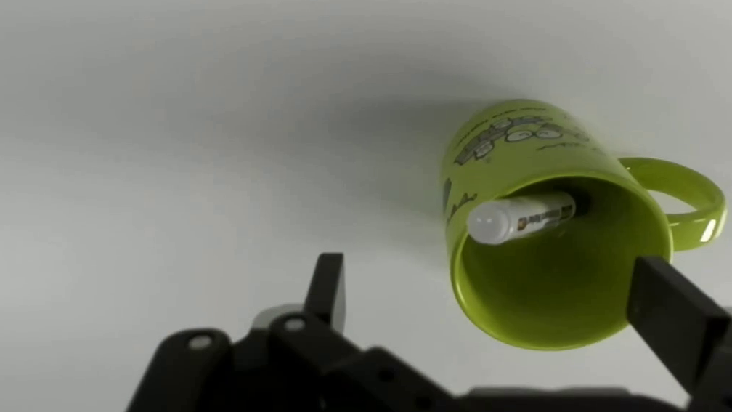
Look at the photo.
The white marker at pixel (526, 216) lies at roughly 18.8 cm from the camera.
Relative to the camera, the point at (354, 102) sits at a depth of 27.9 cm.
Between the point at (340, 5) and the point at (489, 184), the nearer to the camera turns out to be the point at (489, 184).
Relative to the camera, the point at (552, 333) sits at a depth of 22.7 cm.
